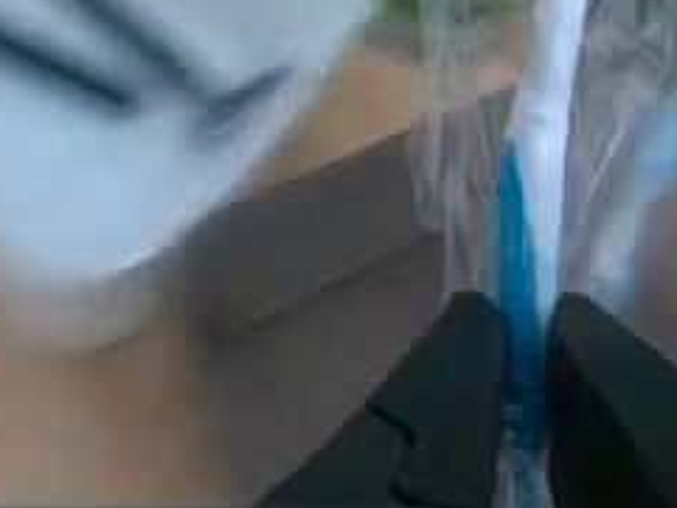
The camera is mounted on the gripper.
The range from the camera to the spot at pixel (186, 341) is 11 in.
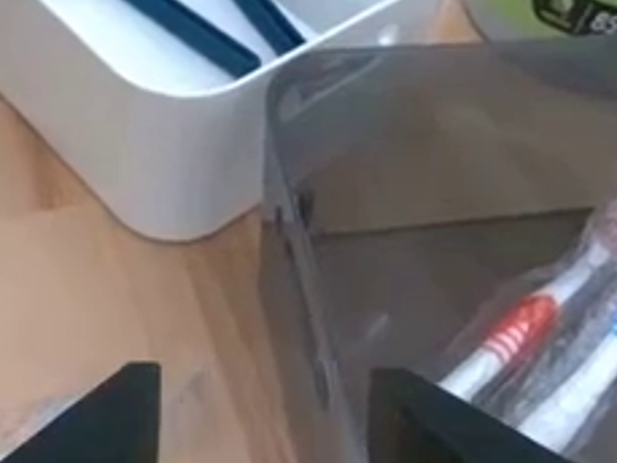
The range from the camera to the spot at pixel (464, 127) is 11 in.
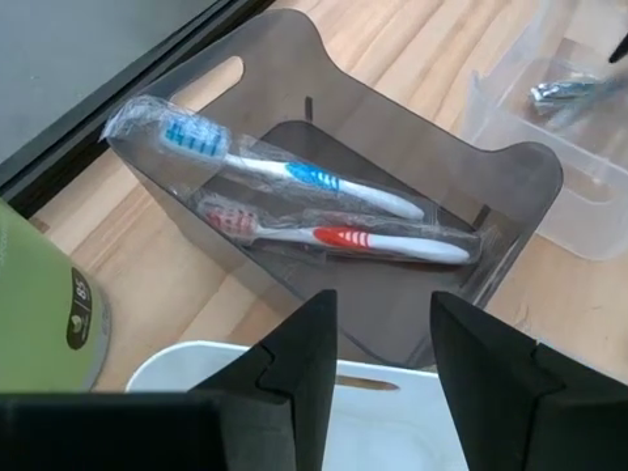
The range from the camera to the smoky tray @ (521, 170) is 8 in.
